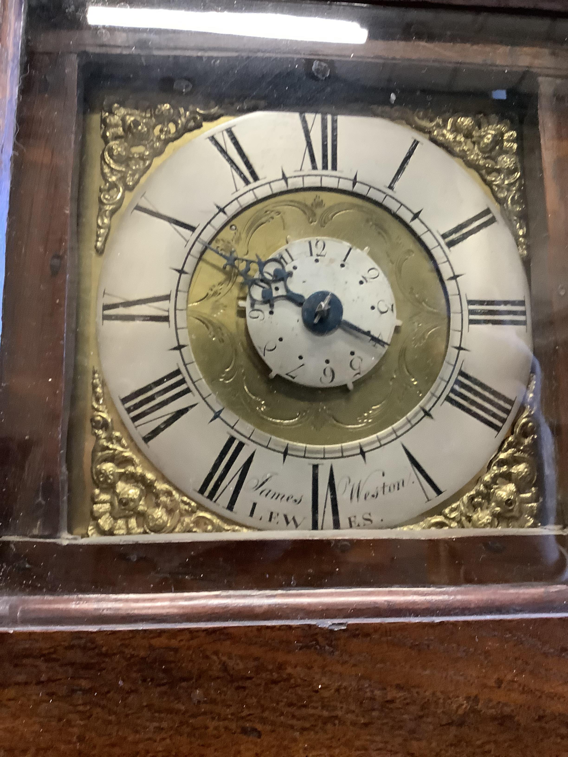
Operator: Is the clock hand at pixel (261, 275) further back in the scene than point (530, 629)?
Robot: yes
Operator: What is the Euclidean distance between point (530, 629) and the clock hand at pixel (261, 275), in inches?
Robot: roughly 8.4 inches
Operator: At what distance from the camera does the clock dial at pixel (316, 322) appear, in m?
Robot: roughly 0.394 meters
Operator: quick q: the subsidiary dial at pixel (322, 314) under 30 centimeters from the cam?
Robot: no
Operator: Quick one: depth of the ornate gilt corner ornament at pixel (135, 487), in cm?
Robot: roughly 38.9 centimeters
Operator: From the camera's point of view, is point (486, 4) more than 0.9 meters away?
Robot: no
